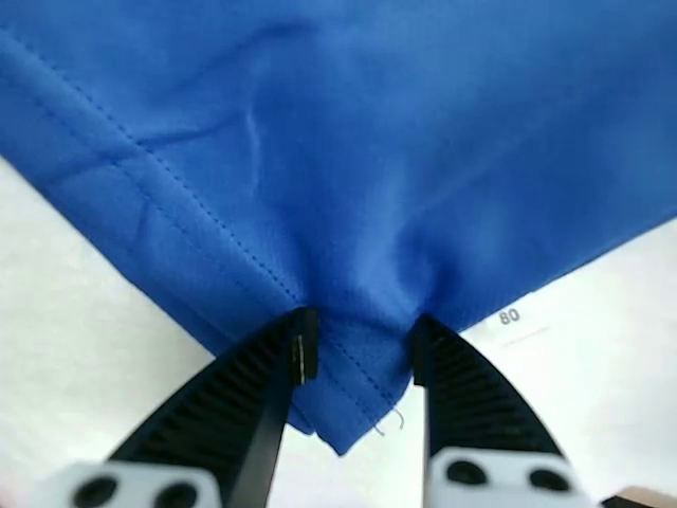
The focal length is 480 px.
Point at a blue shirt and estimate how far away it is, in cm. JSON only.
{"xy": [349, 191], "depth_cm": 11.2}
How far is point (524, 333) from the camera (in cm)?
13.0
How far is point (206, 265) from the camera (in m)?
0.122
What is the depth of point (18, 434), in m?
0.143
